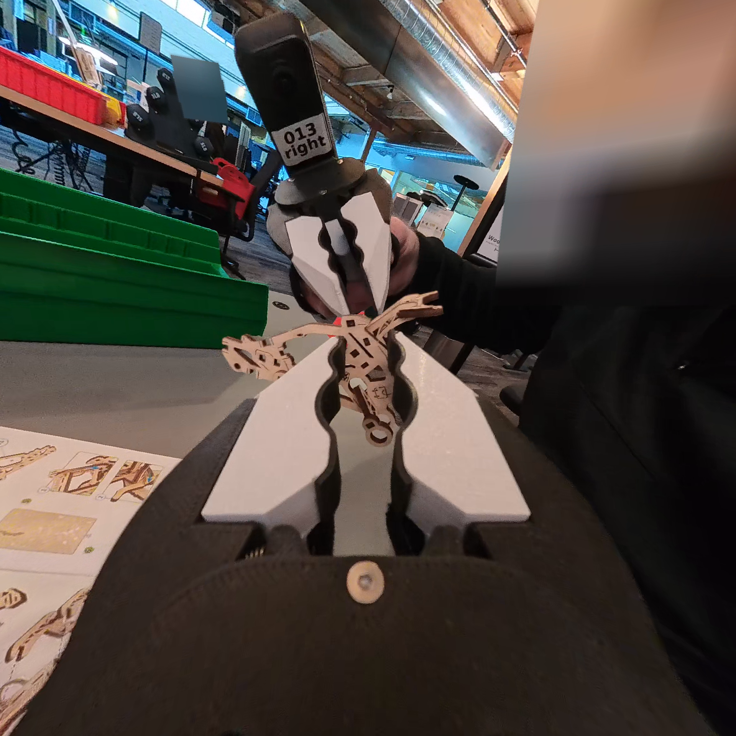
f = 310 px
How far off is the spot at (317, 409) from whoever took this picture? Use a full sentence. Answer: From the lens, the spot at (317, 409) is about 9.0 centimeters away.
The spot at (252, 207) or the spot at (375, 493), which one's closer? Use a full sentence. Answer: Between the spot at (375, 493) and the spot at (252, 207), the one that comes first in depth is the spot at (375, 493).
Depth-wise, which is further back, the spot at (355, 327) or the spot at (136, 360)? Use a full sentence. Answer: For the spot at (355, 327) versus the spot at (136, 360), the deeper object is the spot at (136, 360).
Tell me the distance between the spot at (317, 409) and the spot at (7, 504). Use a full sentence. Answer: The actual distance between the spot at (317, 409) and the spot at (7, 504) is close to 22.0 centimeters.
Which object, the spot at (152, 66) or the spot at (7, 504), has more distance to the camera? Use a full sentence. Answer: Out of the spot at (152, 66) and the spot at (7, 504), the one further from the camera is the spot at (152, 66).
